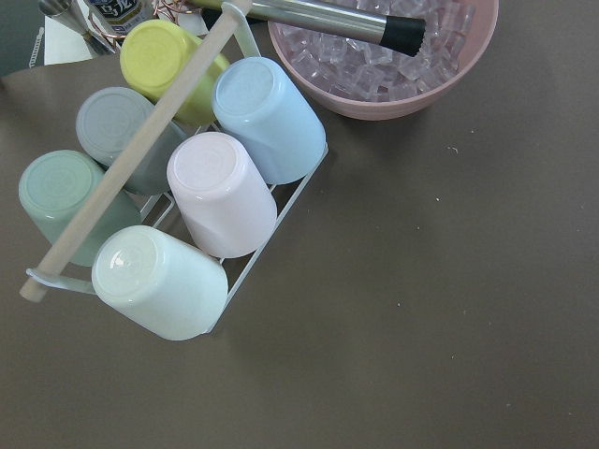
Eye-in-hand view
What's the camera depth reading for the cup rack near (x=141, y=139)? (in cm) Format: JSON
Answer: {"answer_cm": 29.1}
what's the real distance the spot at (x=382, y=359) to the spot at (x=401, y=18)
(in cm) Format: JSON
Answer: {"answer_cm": 30.4}
